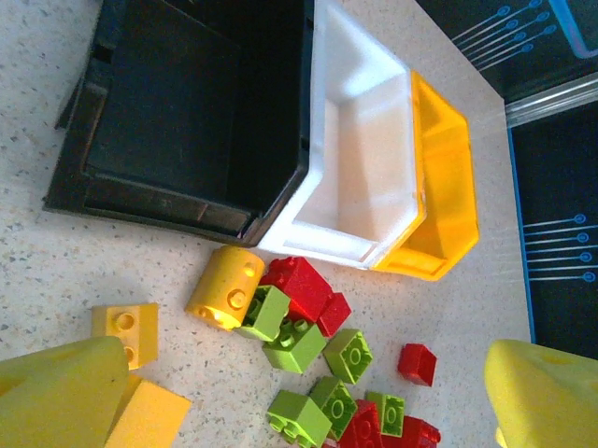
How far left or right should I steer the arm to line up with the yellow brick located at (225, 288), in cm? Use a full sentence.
Measured left/right from the fingertips, the yellow brick located at (225, 288) sits 4.8cm left.

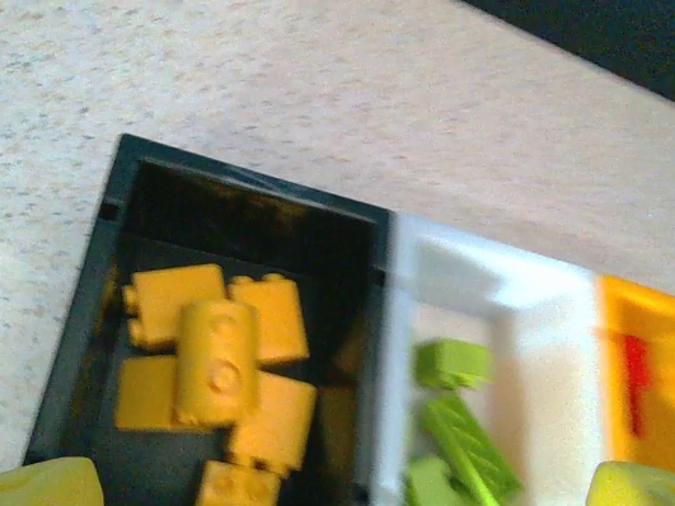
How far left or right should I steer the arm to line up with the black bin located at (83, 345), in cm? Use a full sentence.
Measured left/right from the fingertips, the black bin located at (83, 345) sits 8.8cm left.

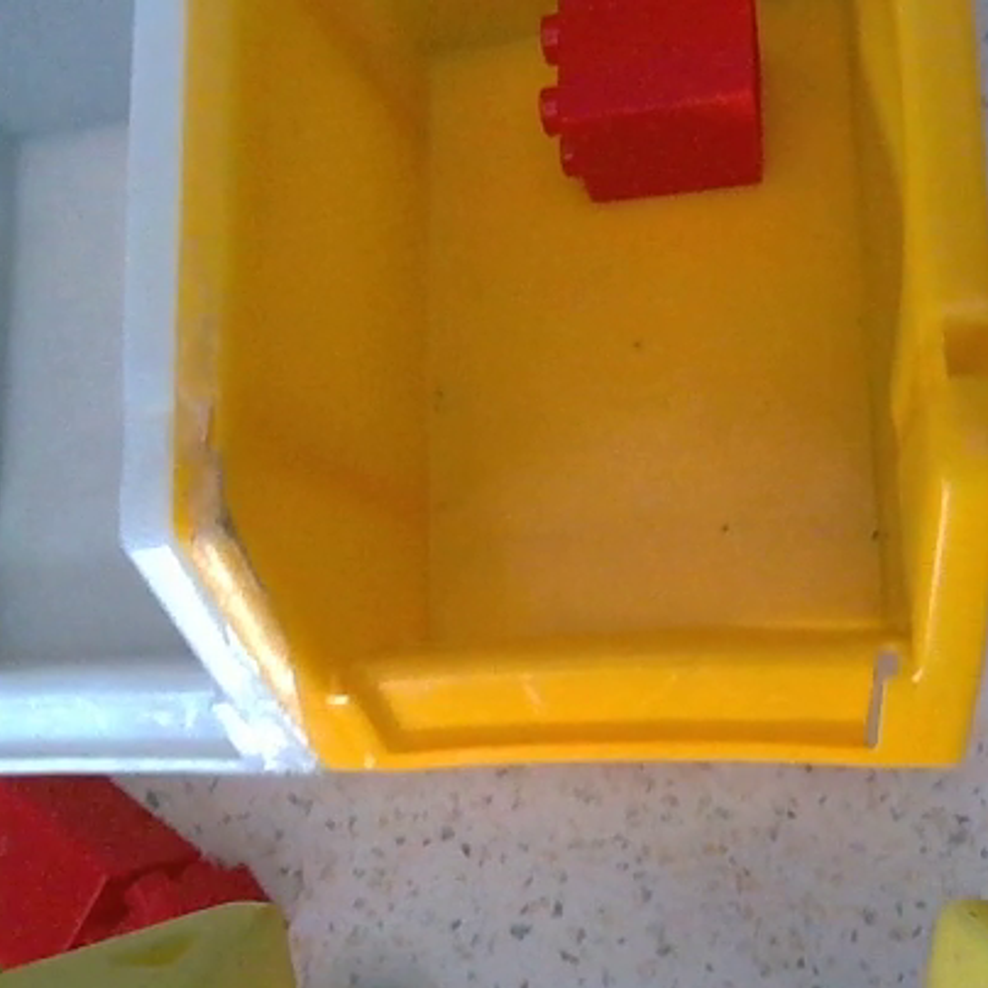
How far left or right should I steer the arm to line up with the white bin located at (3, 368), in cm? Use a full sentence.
Measured left/right from the fingertips, the white bin located at (3, 368) sits 15.8cm left.

